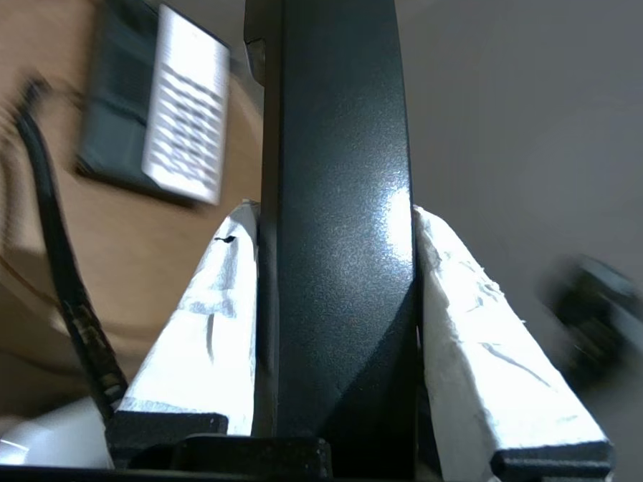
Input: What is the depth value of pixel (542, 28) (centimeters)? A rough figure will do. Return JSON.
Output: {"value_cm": 78}
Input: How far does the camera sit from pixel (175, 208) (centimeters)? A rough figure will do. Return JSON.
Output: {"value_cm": 50}
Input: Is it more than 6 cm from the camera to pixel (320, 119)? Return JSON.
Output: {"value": true}
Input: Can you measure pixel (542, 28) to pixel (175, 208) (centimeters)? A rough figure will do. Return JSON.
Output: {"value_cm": 67}
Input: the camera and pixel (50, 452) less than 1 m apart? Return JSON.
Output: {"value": true}
